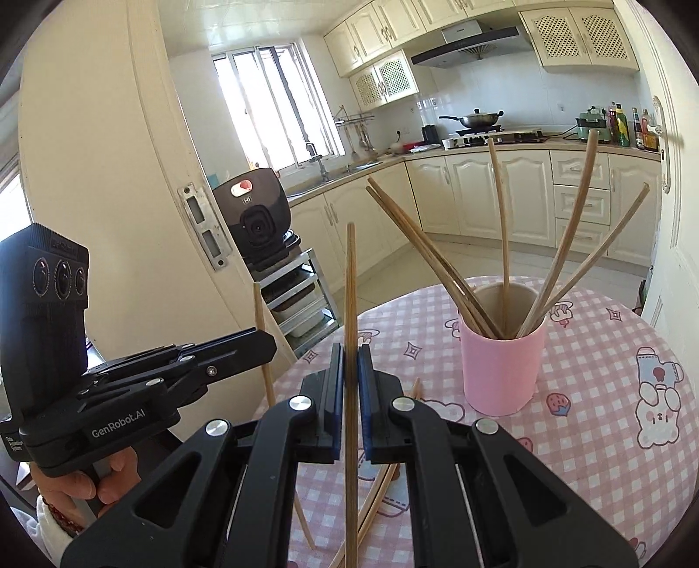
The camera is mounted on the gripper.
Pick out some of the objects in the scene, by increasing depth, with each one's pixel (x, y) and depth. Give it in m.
1. pink cup: [500, 377]; 0.188 m
2. black air fryer: [254, 204]; 0.804 m
3. metal storage rack: [307, 261]; 1.118 m
4. gas stove: [459, 140]; 1.739 m

